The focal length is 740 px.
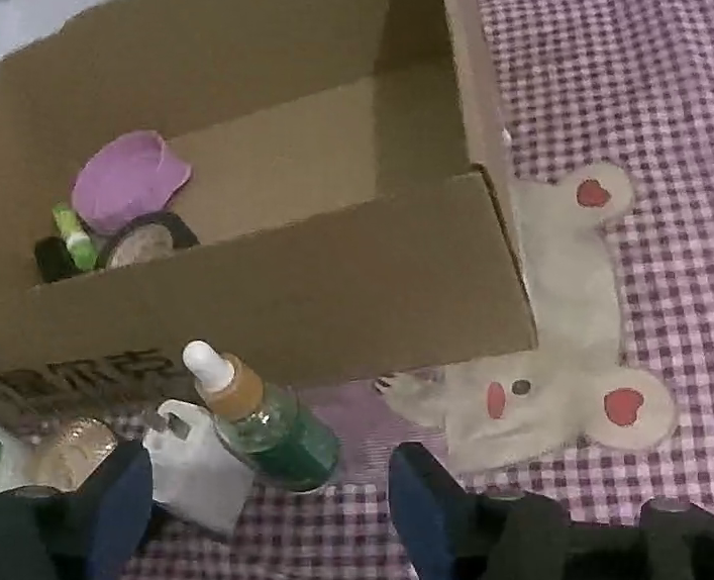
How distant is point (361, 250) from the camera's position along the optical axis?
0.859 feet

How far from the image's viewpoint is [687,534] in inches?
3.28

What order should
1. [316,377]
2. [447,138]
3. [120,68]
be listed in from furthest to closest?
[120,68] → [447,138] → [316,377]

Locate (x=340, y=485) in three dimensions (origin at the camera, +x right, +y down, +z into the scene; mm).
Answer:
(-6, 84, 317)

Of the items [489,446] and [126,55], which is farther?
[126,55]

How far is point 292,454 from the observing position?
0.959ft

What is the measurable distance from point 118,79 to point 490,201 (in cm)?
32.0

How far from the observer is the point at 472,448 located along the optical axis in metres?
0.305

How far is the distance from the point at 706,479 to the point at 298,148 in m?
0.299

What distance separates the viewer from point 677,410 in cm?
28.0

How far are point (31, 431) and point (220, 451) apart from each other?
6.11 inches

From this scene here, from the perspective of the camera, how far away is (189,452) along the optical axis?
0.295 metres

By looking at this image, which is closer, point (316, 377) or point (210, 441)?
point (210, 441)

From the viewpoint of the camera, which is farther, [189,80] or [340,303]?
[189,80]

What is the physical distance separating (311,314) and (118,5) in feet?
0.837

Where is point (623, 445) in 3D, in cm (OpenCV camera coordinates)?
(10.6, 6.0, 28.1)

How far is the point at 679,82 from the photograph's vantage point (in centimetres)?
36.9

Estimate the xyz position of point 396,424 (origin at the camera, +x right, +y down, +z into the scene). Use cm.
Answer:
(1.8, 5.8, 32.4)

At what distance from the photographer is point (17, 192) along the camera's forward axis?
0.461m

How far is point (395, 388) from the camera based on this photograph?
13.17 inches

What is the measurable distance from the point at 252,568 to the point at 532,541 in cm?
24.6

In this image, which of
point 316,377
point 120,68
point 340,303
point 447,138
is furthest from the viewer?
point 120,68

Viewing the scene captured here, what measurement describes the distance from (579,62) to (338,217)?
23.7 centimetres
